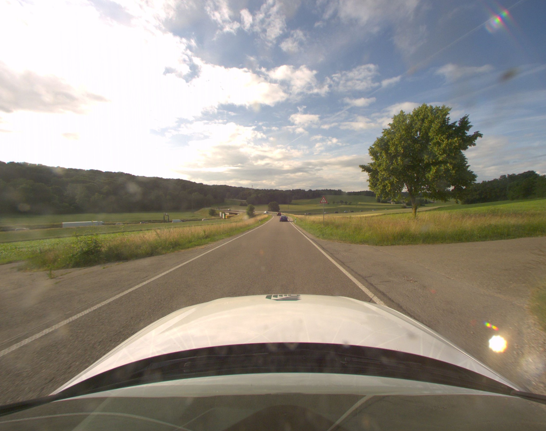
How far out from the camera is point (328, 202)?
21557mm

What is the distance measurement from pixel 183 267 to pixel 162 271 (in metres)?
0.61

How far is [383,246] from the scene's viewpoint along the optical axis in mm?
9718

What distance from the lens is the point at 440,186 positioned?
15687mm

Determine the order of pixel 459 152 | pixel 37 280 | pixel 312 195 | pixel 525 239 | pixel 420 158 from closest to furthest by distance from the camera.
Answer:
pixel 37 280
pixel 525 239
pixel 459 152
pixel 420 158
pixel 312 195

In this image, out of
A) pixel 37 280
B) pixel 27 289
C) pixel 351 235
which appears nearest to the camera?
pixel 27 289

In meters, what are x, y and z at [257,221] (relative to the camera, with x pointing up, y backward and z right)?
(-1.27, -44.93, -3.25)

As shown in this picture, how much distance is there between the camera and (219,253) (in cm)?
892

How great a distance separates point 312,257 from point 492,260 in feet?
17.5

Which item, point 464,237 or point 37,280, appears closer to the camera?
point 37,280

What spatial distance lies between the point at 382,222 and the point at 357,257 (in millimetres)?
4269

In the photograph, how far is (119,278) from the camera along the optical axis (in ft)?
18.9

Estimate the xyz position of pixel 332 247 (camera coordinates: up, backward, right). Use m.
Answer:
(-1.48, -9.86, 2.79)

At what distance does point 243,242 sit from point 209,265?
18.6 feet

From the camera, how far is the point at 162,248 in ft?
35.7

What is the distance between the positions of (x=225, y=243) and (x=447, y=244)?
34.6ft

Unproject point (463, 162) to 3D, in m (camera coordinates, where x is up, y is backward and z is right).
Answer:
(4.11, -16.10, 14.97)

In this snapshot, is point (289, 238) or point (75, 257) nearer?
point (75, 257)

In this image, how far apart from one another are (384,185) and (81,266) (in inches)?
805

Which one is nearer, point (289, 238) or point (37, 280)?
point (37, 280)

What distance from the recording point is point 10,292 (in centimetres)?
567

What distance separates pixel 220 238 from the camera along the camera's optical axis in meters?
15.0

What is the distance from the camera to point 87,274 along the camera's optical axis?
23.2 feet
